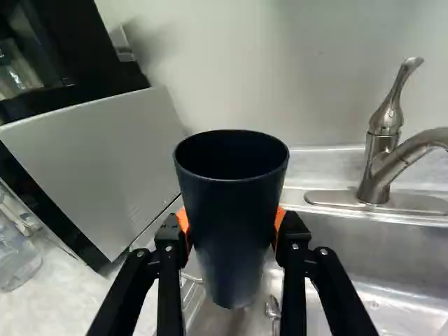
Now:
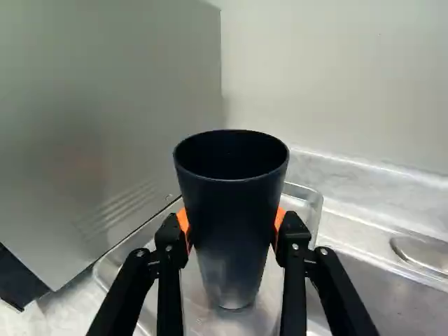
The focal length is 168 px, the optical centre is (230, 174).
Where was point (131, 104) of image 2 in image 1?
[129, 156]
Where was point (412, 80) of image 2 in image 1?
[287, 95]
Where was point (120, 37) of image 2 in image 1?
[116, 127]
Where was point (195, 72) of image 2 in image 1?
[161, 125]
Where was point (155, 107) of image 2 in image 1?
[142, 153]
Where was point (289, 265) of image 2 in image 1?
on the gripper
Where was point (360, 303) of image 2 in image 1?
on the gripper
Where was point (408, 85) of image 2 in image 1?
[286, 98]
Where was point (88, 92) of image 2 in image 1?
[109, 157]
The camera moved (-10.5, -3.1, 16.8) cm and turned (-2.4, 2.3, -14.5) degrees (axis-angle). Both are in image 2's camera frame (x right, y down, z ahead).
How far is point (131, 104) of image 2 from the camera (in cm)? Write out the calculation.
Same point in image 1: (129, 156)
Lens distortion: small
Corrected for the turn = (129, 156) rotated by (2.4, -2.3, 14.5) degrees = (128, 122)
Disparity in y = 122 - 104 = 18 px
Pixels from centre = 122 - 174 = -52 px
Depth = (focal length × move down - pixels from centre × move ahead) / disparity = (168 × (-3.1) - (-52) × 16.8) / 18 = (-520.8 - (-873.6)) / 18 = 352.8 / 18 = 19.6 cm
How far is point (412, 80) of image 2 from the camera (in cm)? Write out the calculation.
Same point in image 1: (287, 95)
Lens distortion: too large to triangulate
Depth by eye ≈ 24.4 cm
